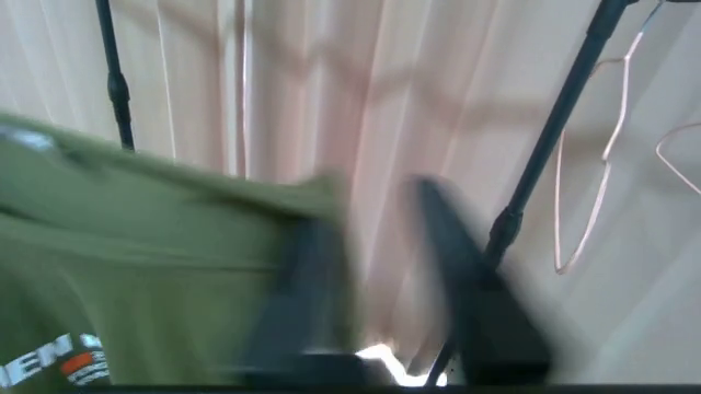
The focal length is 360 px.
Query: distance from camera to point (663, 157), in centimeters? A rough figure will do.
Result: Estimated at 67 cm.
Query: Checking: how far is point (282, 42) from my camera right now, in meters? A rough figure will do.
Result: Point (282, 42) sits about 0.71 m away.
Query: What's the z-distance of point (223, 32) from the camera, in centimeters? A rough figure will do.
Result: It's 73 cm away.
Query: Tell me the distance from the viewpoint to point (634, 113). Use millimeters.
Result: Maybe 632 mm.
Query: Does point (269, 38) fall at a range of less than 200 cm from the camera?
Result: yes
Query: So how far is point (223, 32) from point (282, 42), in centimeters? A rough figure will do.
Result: Just about 13 cm.
